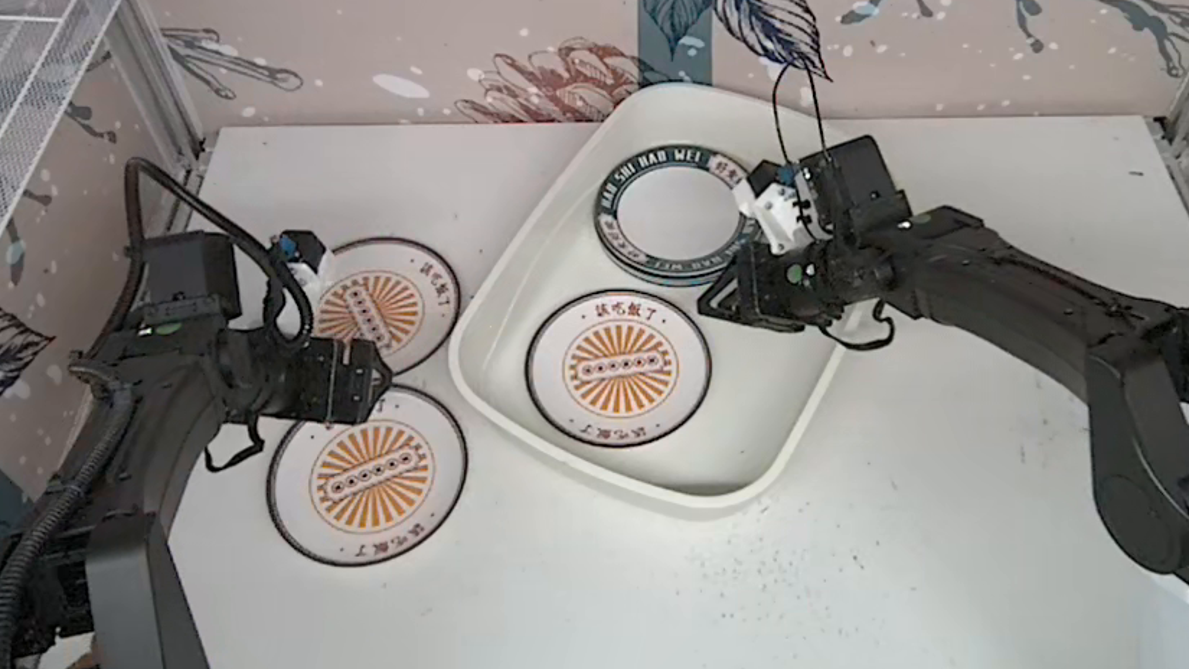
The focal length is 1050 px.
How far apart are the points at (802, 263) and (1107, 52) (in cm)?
57.6
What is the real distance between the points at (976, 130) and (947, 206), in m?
0.52
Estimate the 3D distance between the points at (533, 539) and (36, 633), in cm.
48.4
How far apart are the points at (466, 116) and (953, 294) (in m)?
0.72
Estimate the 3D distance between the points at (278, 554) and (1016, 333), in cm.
64.1
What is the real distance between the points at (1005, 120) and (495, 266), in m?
0.65
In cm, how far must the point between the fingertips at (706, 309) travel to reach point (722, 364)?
8.1
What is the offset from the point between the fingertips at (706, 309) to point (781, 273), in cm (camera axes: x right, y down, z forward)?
5.6, -3.8, -9.3
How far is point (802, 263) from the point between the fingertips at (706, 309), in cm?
13.4
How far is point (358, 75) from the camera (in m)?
1.23
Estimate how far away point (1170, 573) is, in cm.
56.7
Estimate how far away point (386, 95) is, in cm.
123.8
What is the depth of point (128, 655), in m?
0.45
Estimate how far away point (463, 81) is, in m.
1.23
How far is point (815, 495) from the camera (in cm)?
94.8
